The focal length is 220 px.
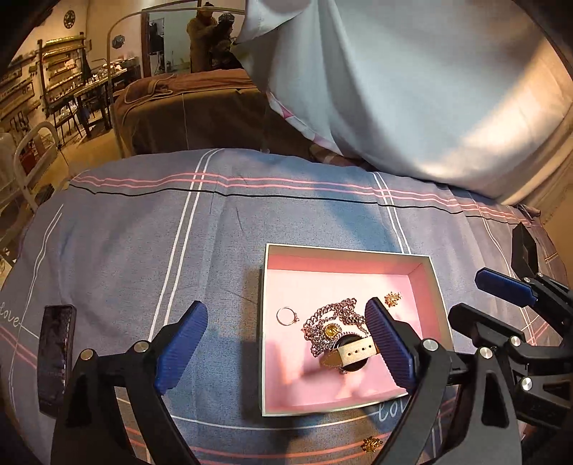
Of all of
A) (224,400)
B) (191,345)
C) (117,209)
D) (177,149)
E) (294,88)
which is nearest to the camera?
(191,345)

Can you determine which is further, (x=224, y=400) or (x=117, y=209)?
(x=117, y=209)

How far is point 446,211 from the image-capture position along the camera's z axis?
0.352m

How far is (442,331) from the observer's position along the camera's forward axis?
0.185 m

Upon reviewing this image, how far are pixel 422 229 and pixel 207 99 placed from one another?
3.100ft

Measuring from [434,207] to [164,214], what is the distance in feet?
1.496

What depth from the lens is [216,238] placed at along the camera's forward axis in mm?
263

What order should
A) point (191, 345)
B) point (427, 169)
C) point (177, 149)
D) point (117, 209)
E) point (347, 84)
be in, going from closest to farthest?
point (191, 345) < point (117, 209) < point (347, 84) < point (427, 169) < point (177, 149)

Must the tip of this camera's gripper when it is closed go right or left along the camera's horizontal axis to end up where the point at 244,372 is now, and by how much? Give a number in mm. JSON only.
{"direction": "left", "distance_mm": 39}

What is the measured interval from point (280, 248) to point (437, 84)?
409 millimetres

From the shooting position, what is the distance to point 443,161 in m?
0.353

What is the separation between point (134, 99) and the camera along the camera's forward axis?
0.702 metres

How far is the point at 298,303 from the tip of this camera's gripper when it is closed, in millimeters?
100

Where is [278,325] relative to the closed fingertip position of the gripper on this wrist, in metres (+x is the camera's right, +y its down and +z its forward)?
(-0.007, 0.050, 0.077)

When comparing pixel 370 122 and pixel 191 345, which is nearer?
pixel 191 345

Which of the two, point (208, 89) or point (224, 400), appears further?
point (208, 89)

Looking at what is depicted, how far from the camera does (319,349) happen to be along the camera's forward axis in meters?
0.198

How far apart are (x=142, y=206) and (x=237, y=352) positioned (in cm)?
24.4

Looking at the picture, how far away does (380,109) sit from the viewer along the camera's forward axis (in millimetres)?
322

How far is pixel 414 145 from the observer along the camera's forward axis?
35.4cm

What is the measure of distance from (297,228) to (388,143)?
269mm

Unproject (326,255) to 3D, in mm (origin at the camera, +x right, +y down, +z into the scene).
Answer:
(40, 15, 220)

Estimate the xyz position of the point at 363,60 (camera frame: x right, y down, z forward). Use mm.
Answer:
(131, -308, 264)

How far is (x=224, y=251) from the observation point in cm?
25.4

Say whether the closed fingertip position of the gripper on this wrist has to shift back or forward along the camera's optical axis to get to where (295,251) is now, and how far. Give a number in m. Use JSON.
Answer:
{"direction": "forward", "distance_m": 0.084}

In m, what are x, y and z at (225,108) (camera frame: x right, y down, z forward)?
(-0.275, -0.595, 0.828)

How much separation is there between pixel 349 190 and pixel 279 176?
115mm
